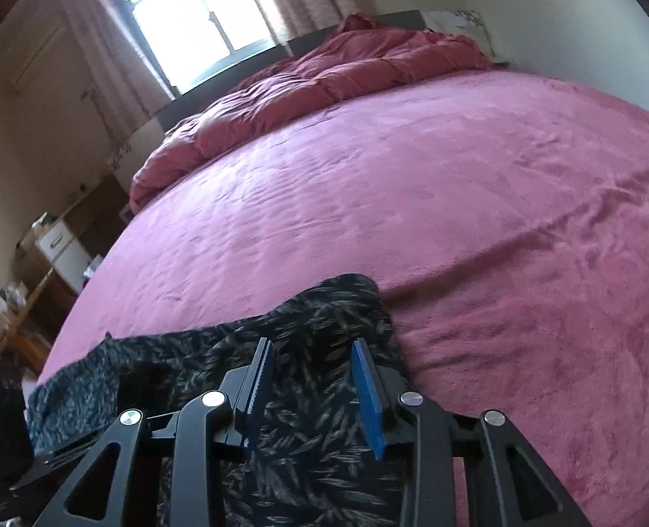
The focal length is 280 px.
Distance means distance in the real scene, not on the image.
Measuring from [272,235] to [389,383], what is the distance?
264mm

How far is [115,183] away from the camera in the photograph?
1867 millimetres

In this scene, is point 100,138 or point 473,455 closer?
point 473,455

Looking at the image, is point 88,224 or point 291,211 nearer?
point 291,211

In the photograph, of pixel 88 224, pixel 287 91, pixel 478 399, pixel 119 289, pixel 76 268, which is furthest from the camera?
pixel 88 224

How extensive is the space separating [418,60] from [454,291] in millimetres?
1144

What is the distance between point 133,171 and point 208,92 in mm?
860

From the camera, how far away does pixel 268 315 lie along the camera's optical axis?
16.6 cm

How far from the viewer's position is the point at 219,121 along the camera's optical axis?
3.251 ft

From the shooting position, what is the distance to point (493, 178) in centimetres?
26.3

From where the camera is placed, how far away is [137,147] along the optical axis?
1679 mm

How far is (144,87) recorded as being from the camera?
1.469 meters

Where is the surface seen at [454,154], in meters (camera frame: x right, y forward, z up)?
(0.172, 0.330, 0.146)

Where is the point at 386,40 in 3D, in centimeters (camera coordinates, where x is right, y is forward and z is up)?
(33.3, 111.2, 116.0)

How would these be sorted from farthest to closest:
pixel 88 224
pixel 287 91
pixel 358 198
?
pixel 88 224
pixel 287 91
pixel 358 198

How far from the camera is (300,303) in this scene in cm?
16.0

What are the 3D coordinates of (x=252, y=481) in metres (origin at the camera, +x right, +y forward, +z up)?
(-0.039, 0.121, -0.121)

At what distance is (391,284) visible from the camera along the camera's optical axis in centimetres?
20.8

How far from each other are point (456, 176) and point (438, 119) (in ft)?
0.813

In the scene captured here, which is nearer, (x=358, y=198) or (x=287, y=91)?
(x=358, y=198)

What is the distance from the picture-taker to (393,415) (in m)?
0.073

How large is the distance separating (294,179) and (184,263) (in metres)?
0.217

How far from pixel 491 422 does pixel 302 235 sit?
0.869 feet
